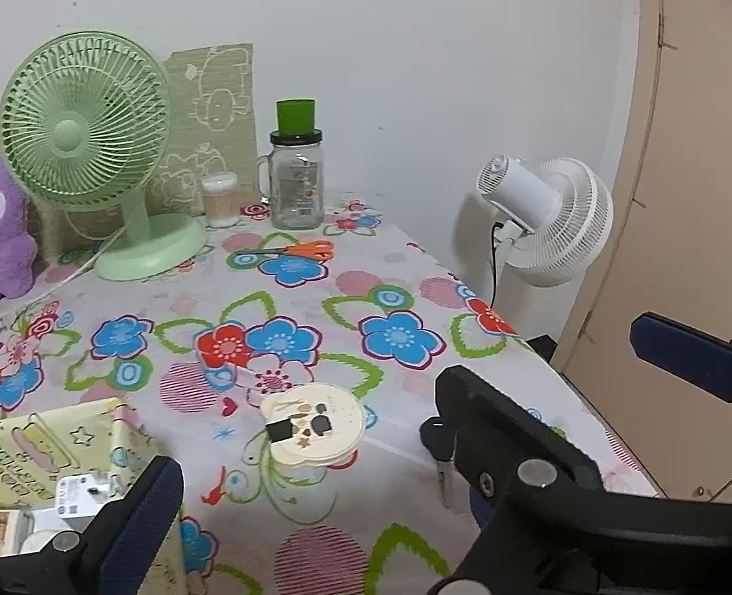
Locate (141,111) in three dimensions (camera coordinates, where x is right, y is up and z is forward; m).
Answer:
(-0.214, 0.196, 0.315)

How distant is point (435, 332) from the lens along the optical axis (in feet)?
1.251

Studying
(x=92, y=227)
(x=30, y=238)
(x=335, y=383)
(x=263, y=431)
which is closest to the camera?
(x=263, y=431)

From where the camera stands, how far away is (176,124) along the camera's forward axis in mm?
514

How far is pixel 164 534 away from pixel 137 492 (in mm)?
15

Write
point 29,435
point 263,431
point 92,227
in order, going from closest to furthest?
1. point 29,435
2. point 263,431
3. point 92,227

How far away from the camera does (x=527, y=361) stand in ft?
1.170

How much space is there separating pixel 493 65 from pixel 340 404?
2.496 ft

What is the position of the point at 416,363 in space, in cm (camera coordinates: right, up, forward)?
(4.5, -5.8, 34.3)

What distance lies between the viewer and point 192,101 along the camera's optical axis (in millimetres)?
507

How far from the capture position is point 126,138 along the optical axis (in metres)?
0.321

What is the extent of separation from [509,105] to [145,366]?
848 millimetres

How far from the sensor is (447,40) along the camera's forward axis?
2.046ft

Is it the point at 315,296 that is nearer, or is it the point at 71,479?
the point at 71,479

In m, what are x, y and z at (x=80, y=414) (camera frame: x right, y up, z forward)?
(-0.151, -0.058, 0.160)

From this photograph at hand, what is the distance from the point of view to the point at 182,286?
426 millimetres

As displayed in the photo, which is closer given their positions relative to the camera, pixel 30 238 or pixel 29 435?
pixel 29 435

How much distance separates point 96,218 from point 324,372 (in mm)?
483

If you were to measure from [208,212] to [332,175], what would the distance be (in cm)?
24.1

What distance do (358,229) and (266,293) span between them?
19.7 centimetres

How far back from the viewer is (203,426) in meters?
0.269

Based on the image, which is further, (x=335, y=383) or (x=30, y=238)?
(x=30, y=238)

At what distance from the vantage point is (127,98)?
11.57 inches
